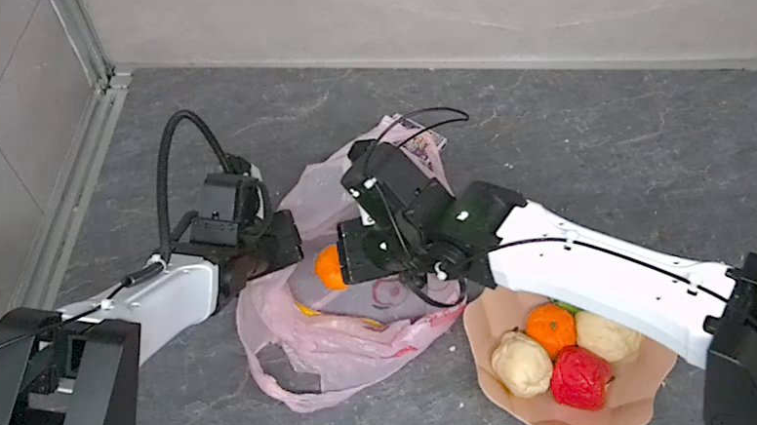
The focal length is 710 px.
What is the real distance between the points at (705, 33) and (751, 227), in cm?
35.9
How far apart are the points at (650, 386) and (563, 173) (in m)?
0.350
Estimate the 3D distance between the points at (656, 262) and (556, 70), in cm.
74.2
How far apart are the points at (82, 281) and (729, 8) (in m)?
1.087
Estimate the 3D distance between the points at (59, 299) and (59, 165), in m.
0.283
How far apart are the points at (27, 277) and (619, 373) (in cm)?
83.3
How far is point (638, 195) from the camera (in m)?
1.070
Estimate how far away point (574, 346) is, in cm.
86.9
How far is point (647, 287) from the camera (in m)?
0.514
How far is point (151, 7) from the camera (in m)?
1.175
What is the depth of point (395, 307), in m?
0.946
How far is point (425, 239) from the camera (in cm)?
62.4
